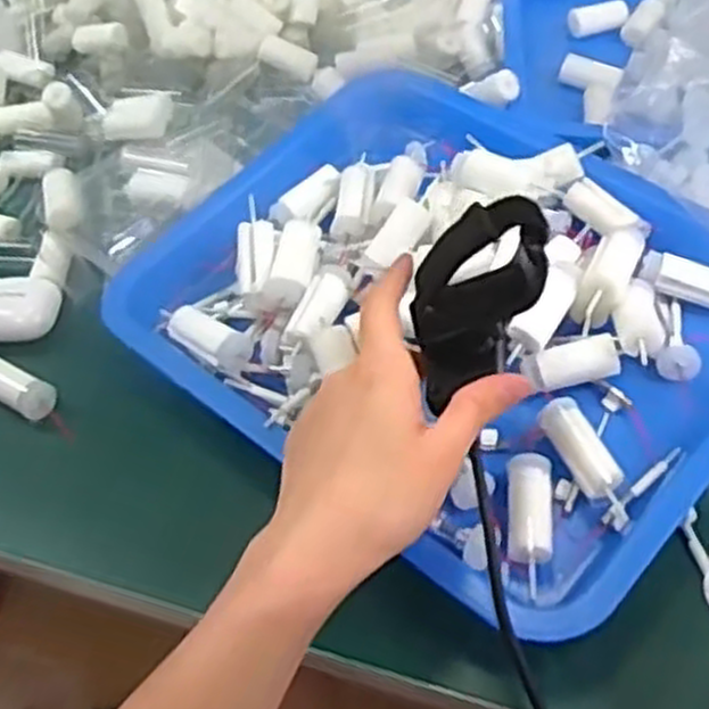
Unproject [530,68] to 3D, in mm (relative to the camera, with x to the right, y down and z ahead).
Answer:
(122, -198, 615)

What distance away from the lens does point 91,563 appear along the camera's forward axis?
0.476 metres

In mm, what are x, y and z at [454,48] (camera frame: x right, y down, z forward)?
(72, -219, 635)

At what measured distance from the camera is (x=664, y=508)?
0.406 meters

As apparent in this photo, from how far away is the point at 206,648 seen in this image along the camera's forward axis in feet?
1.116

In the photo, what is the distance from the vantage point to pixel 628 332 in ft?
1.474

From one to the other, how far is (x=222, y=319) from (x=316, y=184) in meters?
0.105

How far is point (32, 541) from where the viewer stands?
0.482 meters

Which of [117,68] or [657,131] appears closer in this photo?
[657,131]

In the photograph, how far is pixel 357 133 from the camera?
1.893 feet

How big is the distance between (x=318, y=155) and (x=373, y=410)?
263mm

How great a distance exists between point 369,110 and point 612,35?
210 mm

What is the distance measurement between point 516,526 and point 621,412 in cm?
9.0

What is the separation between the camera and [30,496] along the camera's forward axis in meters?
0.489

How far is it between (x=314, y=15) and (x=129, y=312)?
11.60 inches

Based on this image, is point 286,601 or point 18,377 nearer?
point 286,601

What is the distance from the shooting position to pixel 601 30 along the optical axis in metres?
0.648

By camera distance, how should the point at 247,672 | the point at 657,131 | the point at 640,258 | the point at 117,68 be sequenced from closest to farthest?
the point at 247,672
the point at 640,258
the point at 657,131
the point at 117,68

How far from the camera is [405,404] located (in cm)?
36.3

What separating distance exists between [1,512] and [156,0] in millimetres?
409

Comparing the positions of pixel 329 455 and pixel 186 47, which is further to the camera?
pixel 186 47

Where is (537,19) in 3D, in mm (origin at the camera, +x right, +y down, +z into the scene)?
(135, -247, 653)

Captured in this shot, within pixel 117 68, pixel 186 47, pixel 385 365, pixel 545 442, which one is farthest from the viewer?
pixel 117 68
